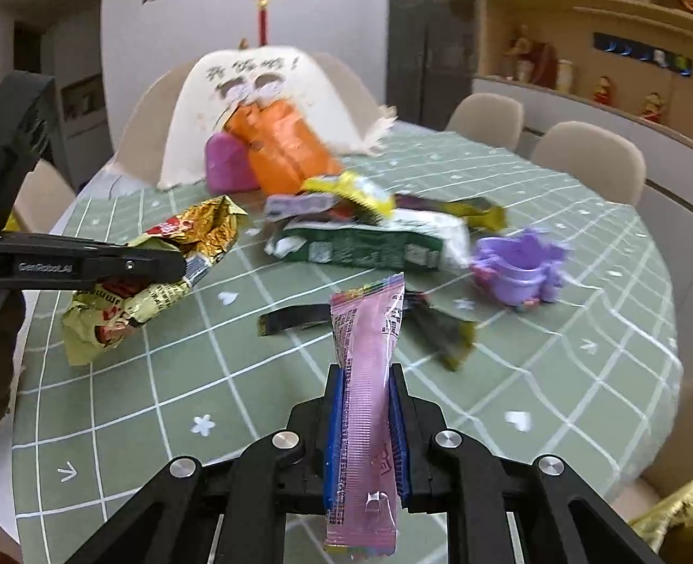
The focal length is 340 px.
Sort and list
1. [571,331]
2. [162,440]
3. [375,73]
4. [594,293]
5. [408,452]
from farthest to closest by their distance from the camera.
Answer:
1. [375,73]
2. [594,293]
3. [571,331]
4. [162,440]
5. [408,452]

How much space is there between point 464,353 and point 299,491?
0.152 metres

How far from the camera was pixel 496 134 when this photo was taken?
3.621 feet

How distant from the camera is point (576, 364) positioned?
189 mm

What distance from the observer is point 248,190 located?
43.1cm

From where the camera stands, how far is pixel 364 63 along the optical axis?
1.899 metres

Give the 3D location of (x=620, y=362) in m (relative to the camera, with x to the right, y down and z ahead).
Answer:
(0.206, 0.059, 0.186)

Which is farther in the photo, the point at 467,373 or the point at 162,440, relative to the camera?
the point at 467,373

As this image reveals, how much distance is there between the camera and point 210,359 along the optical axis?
202 mm

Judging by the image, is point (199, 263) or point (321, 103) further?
point (321, 103)

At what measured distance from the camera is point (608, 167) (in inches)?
27.12

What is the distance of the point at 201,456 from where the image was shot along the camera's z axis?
147 millimetres

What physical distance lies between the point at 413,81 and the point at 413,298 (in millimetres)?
1996

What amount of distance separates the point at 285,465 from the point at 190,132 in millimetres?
577

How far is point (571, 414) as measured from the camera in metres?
0.159

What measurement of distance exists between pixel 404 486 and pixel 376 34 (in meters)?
2.426

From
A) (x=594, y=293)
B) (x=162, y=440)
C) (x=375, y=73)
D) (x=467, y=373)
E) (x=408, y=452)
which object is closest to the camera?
(x=408, y=452)

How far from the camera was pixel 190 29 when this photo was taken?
54.17 inches

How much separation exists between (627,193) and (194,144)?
1.010m

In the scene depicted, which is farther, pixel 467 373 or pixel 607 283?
pixel 607 283

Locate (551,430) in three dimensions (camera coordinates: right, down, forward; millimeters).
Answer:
(116, 84, 152)

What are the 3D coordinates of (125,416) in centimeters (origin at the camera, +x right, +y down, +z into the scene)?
(-13.6, 8.0, 16.1)

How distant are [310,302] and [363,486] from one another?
0.167 meters
